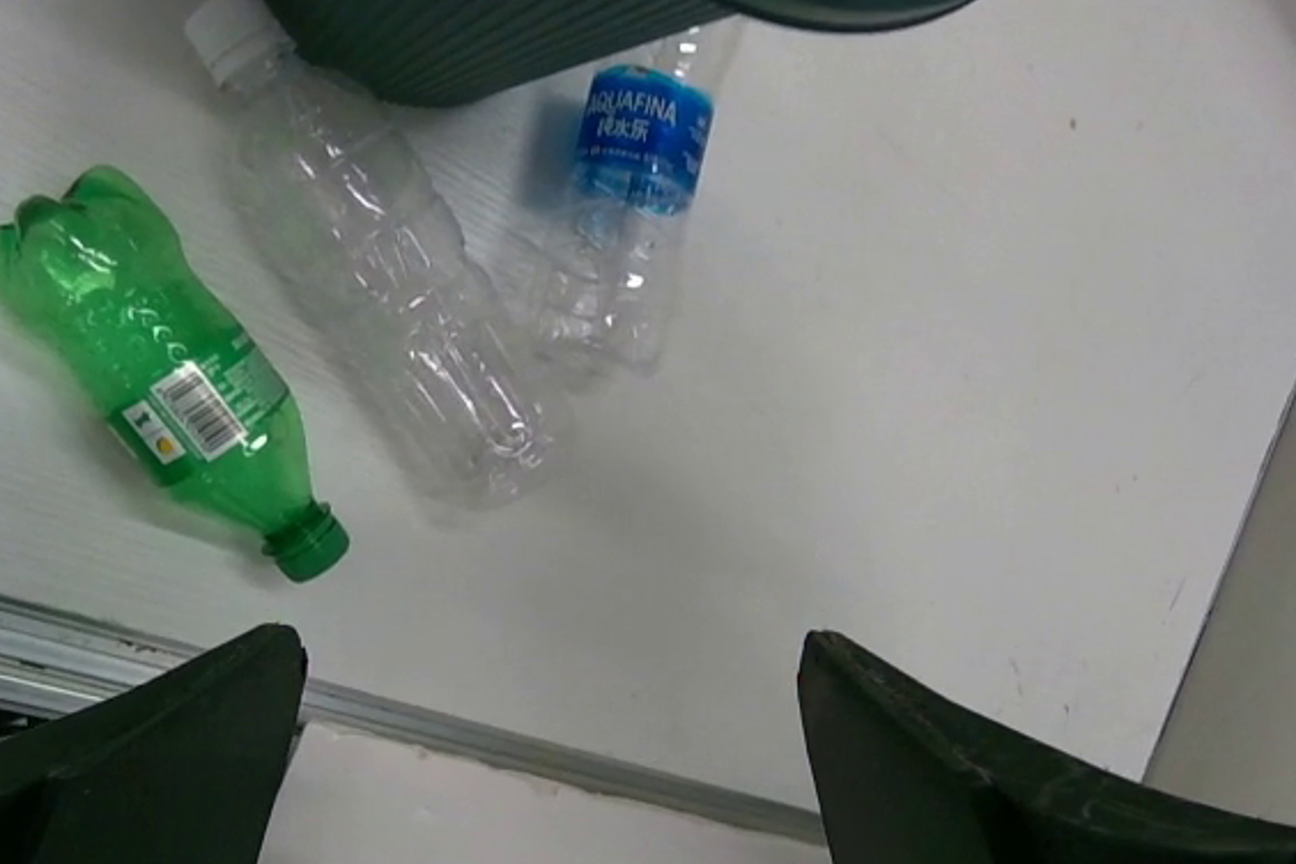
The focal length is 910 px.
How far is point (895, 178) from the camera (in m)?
0.516
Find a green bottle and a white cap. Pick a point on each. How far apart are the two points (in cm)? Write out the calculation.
Green bottle: at (86, 267), depth ≈ 29.2 cm
White cap: at (235, 31), depth ≈ 31.4 cm
Offset across the image ≈ 9.9 cm
Depth offset = 31.4 - 29.2 = 2.2 cm
Straight-line distance = sqrt(offset across the image^2 + depth offset^2) = sqrt(9.9^2 + 2.2^2) = 10.1 cm
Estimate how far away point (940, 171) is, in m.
0.531
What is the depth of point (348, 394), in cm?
39.3
